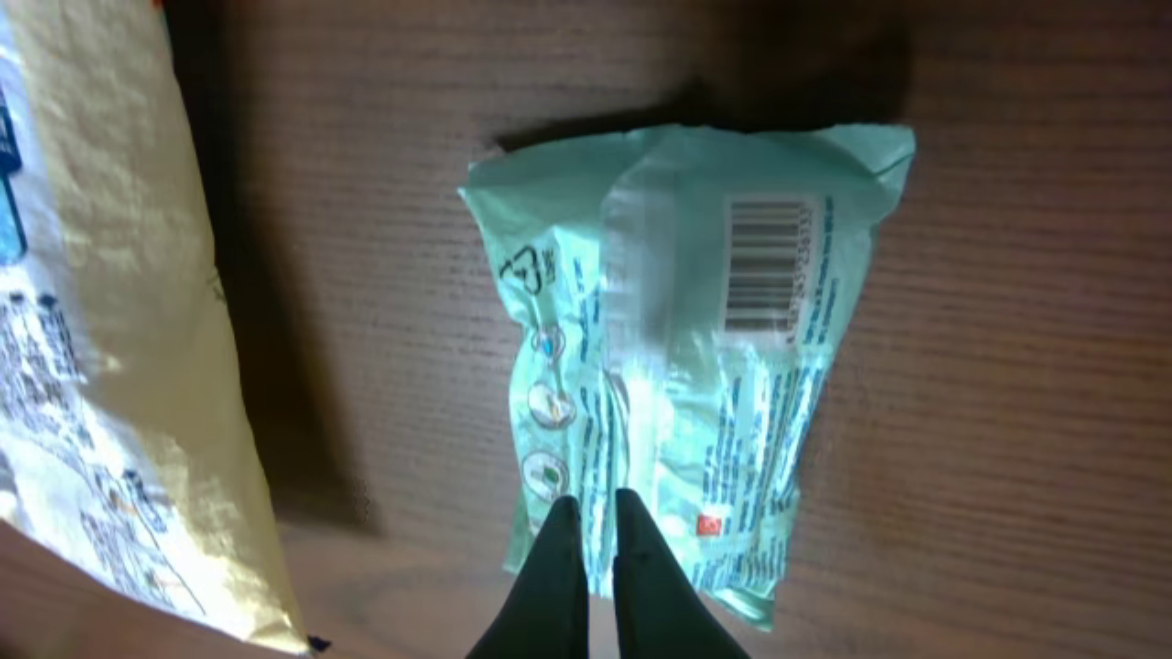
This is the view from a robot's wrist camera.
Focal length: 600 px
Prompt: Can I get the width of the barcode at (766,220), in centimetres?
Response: 1.3 centimetres.

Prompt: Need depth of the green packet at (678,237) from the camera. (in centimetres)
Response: 10.3 centimetres.

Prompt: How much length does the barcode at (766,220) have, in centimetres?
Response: 2.4 centimetres.

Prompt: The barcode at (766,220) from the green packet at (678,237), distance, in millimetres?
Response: 15 millimetres.

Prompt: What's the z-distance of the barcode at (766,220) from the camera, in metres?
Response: 0.101 metres.

